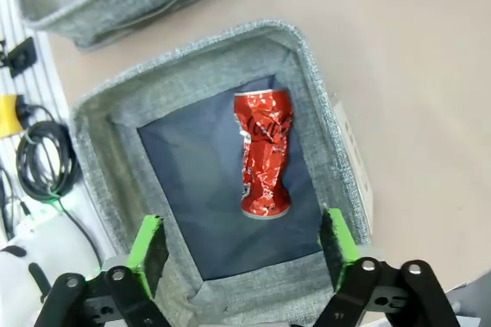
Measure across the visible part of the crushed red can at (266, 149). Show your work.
True size ≈ 11.6 cm
Edge pixels: (262, 91), (271, 217)
Size in the image = √((271 - 262)² + (217 - 91)²) = 126 px
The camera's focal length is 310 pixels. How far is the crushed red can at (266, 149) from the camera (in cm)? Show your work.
Distance from the camera = focal length × true size / size in the image = 310 × 11.6 / 126 = 28.5 cm
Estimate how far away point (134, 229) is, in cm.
31.0
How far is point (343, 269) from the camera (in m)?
0.10
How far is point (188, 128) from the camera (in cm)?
33.1
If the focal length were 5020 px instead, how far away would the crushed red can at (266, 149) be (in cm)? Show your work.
Distance from the camera = focal length × true size / size in the image = 5020 × 11.6 / 126 = 462.2 cm
